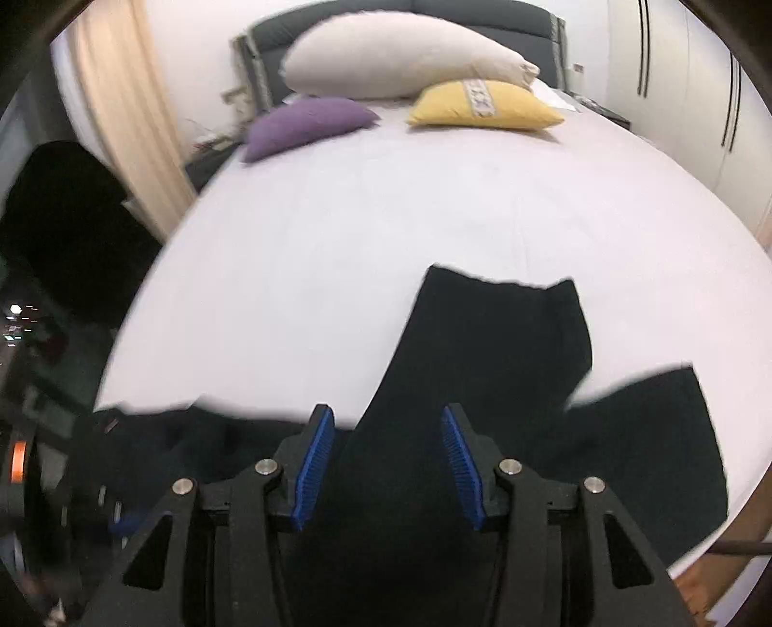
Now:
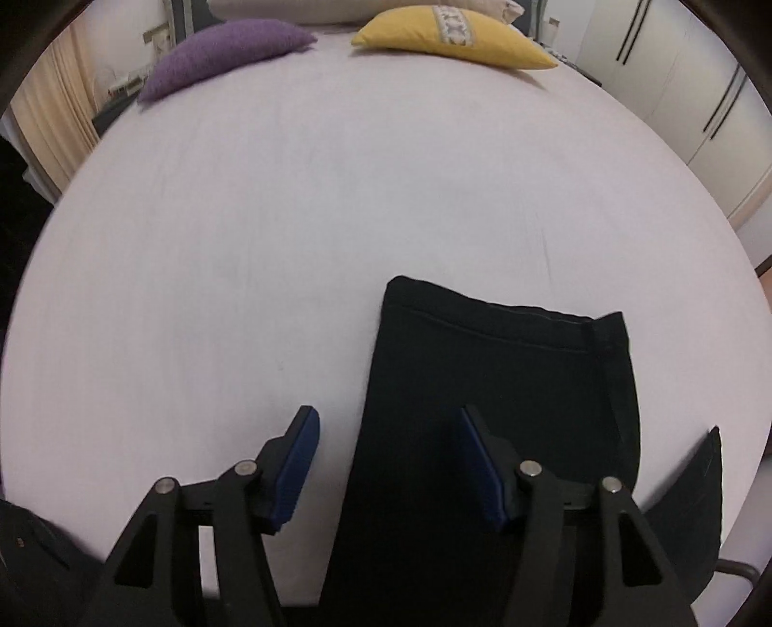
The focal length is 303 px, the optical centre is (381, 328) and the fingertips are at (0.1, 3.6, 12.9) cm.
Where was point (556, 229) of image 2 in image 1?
[539, 243]
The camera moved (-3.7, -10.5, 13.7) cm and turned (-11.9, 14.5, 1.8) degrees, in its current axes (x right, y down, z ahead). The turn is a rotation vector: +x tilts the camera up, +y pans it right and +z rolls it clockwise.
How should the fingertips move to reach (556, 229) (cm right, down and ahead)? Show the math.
In image 1: (539, 243)
Lens distortion: significant, but it mostly cancels in the depth
Without the rotation = (539, 243) rotated by (11.9, -14.5, -1.8) degrees = (456, 178)
Disparity in x = 456 - 556 = -100 px
Pixels from centre = 456 - 381 = 75 px
Depth = (focal length * move right - pixels from centre * move ahead) / disparity = (303 * (-3.7) - 75 * 13.7) / (-100) = (-1121.1 - 1027.5) / (-100) = -2148.6 / (-100) = 21.5 cm
Right of the camera ≈ 14.8 cm
Down from the camera ≈ -8.4 cm
From the fingertips = (right, down, depth) - fingertips = (14.8, -8.4, 21.5) - (0.1, 3.6, 12.9) = (14.7, -12.0, 8.6) cm
Between the fingers? no
